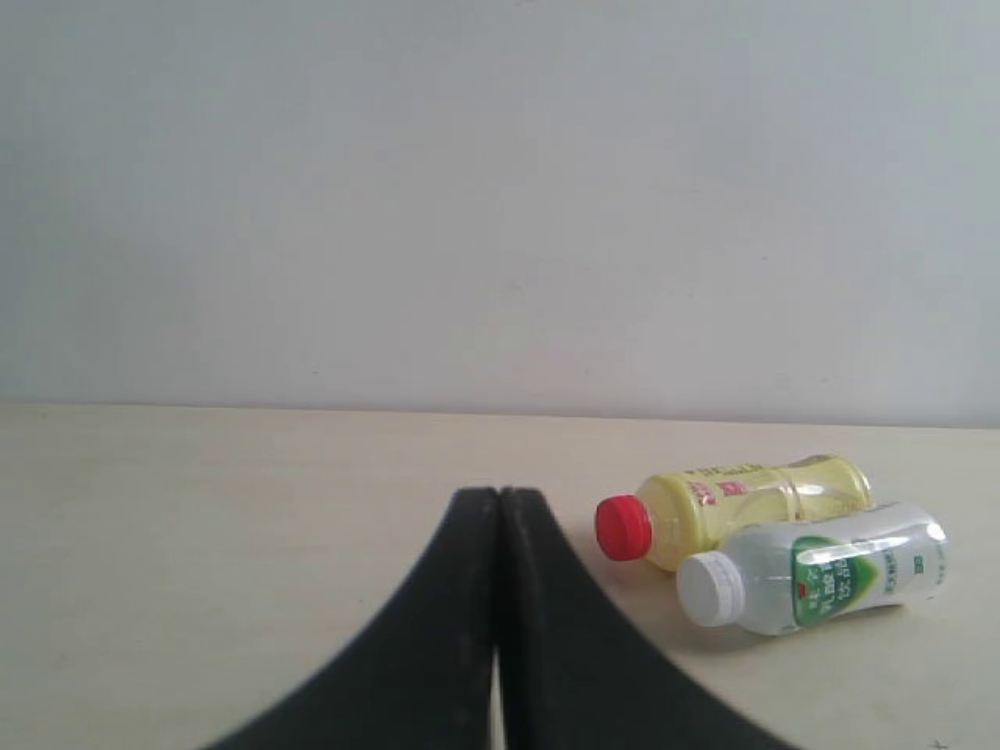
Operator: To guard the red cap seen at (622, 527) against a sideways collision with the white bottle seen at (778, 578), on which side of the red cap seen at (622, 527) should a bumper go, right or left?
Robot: right
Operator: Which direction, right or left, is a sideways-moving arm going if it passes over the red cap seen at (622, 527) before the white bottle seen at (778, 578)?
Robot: right
